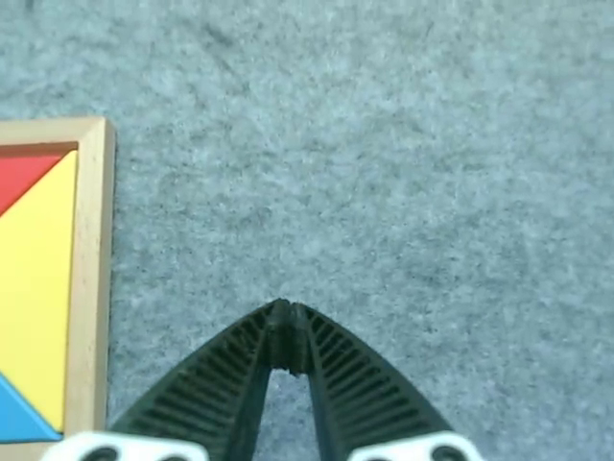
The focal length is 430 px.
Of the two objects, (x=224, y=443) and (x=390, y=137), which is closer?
(x=224, y=443)

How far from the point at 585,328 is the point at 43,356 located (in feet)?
0.598

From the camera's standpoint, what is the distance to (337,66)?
0.561ft

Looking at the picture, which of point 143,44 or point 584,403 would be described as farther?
point 143,44

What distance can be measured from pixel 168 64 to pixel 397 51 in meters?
0.091

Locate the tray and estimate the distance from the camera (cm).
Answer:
[99, 270], 14.7 cm

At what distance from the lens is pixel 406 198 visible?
0.159m

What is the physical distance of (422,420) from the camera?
3.27 inches

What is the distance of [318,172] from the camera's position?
0.162 m

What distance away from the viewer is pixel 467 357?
0.490 ft

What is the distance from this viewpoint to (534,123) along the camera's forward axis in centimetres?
16.7

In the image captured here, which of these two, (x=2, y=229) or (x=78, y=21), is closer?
(x=2, y=229)

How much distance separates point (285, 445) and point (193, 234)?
0.079 meters

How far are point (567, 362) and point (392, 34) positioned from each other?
0.138m

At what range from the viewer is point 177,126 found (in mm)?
166

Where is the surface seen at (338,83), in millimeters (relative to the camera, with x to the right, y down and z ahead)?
(8, -58, 170)

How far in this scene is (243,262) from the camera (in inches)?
6.11

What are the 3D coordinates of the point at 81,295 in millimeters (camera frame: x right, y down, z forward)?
(-79, 21, 144)
